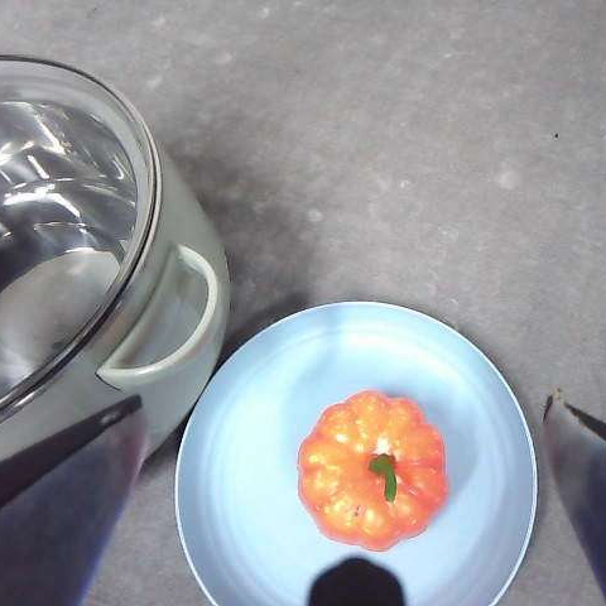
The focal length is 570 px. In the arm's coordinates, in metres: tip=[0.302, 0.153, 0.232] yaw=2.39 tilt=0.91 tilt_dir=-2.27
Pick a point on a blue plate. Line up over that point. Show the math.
Blue plate: at (256, 552)
Where the gripper would land: (365, 530)
Offset right in the image ≈ -0.064 m
Offset up in the image ≈ -0.004 m
Image right, in the arm's axes = (cos(yaw), sin(yaw)) = (cos(2.39), sin(2.39)) = (-0.731, 0.683)
Image up, in the arm's axes = (-sin(yaw), cos(yaw)) = (-0.683, -0.731)
Move = offset right × image right + offset up × image up = -0.064 × (-0.731, 0.683) + (-0.004) × (-0.683, -0.731) = (0.050, -0.041) m
New position = tip + move = (0.302, 0.153) + (0.050, -0.041) = (0.352, 0.112) m
Length of the move = √(0.050² + (-0.041)²) = 0.065 m
Lined up before the move (within 0.02 m)? 0.065 ≥ 0.02, so no
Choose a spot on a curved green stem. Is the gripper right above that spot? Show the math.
Curved green stem: at (380, 466)
Where the gripper would land: (365, 530)
Offset right in the image ≈ 0.007 m
Offset up in the image ≈ 0.027 m
Image right, in the arm's axes = (cos(yaw), sin(yaw)) = (cos(2.39), sin(2.39)) = (-0.731, 0.683)
Image up, in the arm's axes = (-sin(yaw), cos(yaw)) = (-0.683, -0.731)
Move = offset right × image right + offset up × image up = 0.007 × (-0.731, 0.683) + 0.027 × (-0.683, -0.731) = (-0.024, -0.015) m
New position = tip + move = (0.302, 0.153) + (-0.024, -0.015) = (0.278, 0.138) m
Length of the move = √((-0.024)² + (-0.015)²) = 0.028 m
Lined up (within 0.02 m)? 0.028 ≥ 0.02, so no
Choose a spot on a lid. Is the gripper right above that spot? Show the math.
Lid: at (43, 201)
Where the gripper would land: (365, 530)
Offset right in the image ≈ -0.210 m
Offset up in the image ≈ 0.200 m
Image right, in the arm's axes = (cos(yaw), sin(yaw)) = (cos(2.39), sin(2.39)) = (-0.731, 0.683)
Image up, in the arm's axes = (-sin(yaw), cos(yaw)) = (-0.683, -0.731)
Move = offset right × image right + offset up × image up = -0.210 × (-0.731, 0.683) + 0.200 × (-0.683, -0.731) = (0.017, -0.290) m
New position = tip + move = (0.302, 0.153) + (0.017, -0.290) = (0.319, -0.137) m
Length of the move = √(0.017² + (-0.290)²) = 0.290 m
Lined up (within 0.02 m)? 0.290 ≥ 0.02, so no
